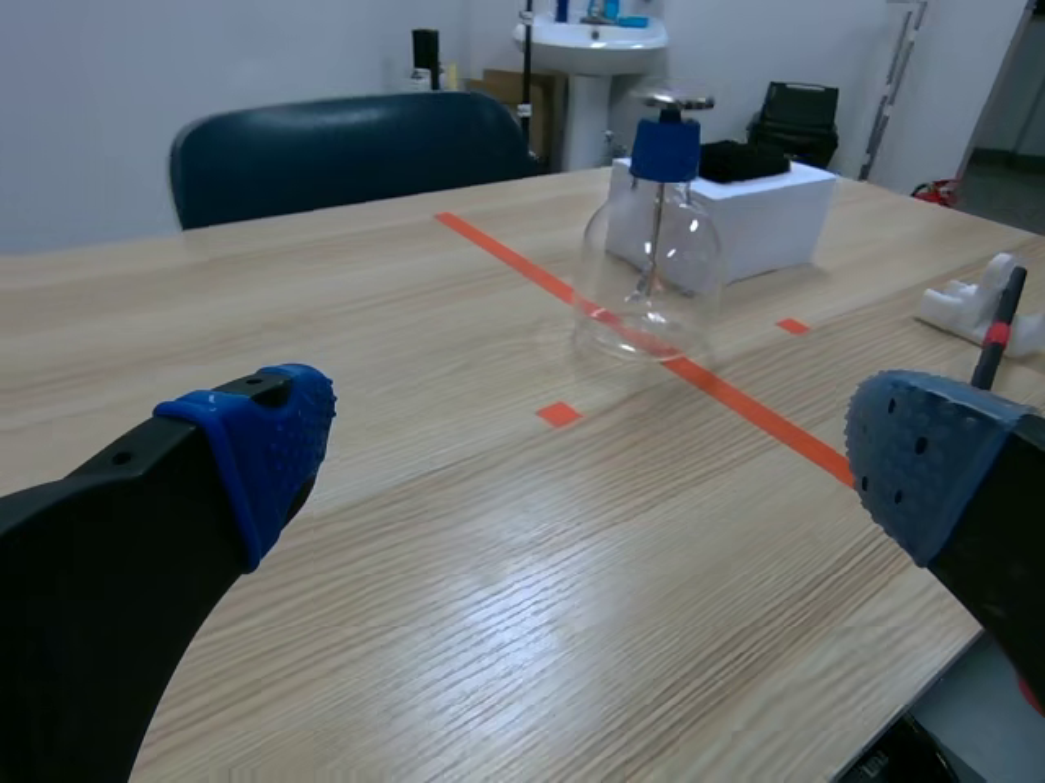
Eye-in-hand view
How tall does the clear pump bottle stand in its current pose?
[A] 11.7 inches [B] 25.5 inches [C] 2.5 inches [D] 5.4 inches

D

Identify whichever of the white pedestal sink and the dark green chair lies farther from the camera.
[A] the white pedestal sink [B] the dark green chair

A

